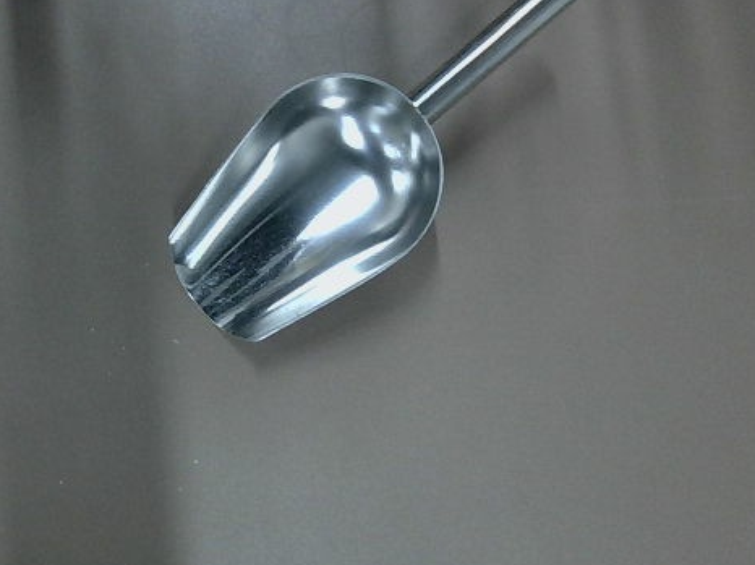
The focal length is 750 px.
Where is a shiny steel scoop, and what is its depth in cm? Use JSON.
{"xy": [326, 193], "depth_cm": 36.8}
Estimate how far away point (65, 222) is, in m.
0.39
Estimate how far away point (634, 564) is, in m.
0.38
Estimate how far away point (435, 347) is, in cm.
39.0
